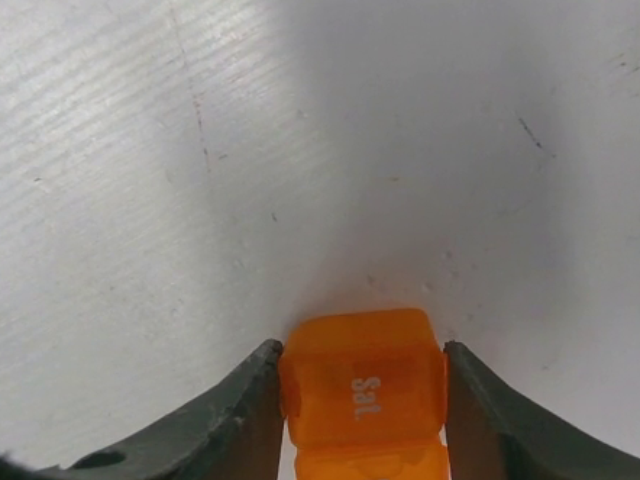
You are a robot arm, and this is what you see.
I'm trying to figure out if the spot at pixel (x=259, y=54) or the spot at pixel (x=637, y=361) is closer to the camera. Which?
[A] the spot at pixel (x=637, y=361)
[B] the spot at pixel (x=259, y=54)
B

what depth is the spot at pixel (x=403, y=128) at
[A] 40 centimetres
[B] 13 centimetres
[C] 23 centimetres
B

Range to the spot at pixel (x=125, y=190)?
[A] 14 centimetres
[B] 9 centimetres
A

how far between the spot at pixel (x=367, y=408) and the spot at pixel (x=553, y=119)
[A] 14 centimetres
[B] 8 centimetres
B

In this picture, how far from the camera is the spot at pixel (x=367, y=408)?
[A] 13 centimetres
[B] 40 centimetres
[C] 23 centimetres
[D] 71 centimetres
A

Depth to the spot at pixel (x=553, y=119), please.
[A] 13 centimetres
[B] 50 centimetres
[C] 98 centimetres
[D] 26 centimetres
A

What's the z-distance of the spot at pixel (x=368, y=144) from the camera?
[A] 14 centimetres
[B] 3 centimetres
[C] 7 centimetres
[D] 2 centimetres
A

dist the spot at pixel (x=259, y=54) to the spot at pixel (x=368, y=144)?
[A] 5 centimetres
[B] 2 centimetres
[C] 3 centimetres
C

